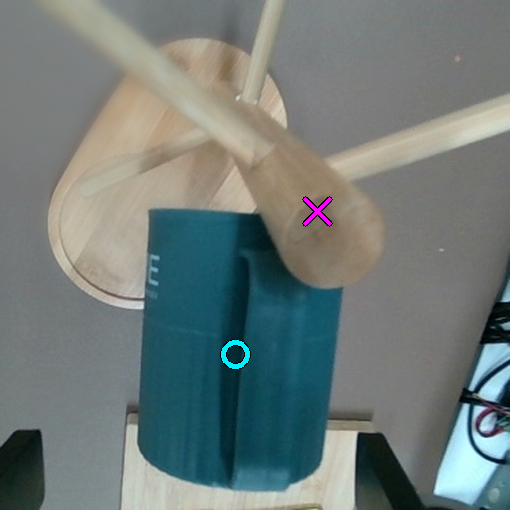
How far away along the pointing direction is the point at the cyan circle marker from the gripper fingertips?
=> Approx. 9 mm
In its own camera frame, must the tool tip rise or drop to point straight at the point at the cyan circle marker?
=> Up
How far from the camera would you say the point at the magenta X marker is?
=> Approx. 119 mm
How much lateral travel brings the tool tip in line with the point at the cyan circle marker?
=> Right: 11 mm
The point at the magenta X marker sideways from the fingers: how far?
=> Right: 29 mm
